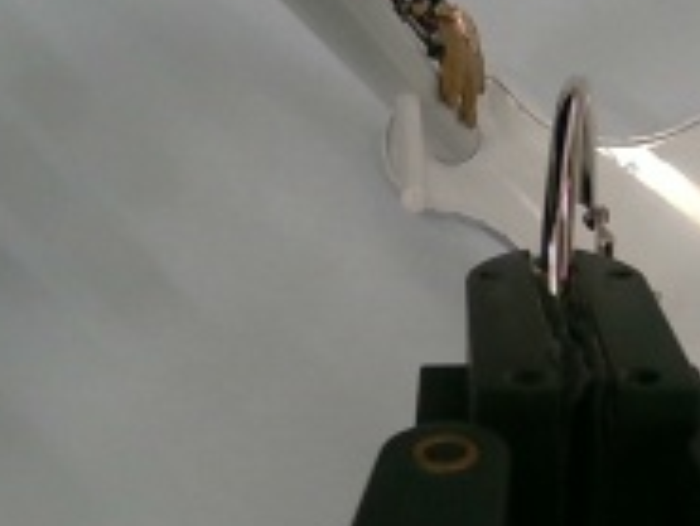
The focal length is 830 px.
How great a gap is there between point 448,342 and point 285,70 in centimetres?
13.7

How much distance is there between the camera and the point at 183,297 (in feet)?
1.193

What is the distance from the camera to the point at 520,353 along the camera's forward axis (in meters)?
0.085

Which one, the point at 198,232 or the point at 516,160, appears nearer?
the point at 516,160

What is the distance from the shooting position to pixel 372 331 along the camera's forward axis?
33.0 centimetres

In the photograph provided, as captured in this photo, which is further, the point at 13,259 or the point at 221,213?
the point at 13,259

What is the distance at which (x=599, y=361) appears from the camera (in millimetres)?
85

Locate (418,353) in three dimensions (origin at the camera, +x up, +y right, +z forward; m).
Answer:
(-0.036, 0.028, 0.321)

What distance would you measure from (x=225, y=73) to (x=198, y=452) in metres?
0.162

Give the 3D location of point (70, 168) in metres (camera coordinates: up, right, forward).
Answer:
(0.042, -0.123, 0.394)

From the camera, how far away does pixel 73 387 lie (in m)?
0.378

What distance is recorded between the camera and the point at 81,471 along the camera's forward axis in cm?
37.1

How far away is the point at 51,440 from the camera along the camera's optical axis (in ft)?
1.242

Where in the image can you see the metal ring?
[573,191]

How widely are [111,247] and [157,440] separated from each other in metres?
0.087

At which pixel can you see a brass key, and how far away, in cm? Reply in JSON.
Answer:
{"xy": [459, 62], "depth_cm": 26.6}

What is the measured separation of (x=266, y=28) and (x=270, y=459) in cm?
18.3

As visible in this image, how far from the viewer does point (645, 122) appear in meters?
0.299

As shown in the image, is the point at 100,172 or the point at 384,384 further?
the point at 100,172
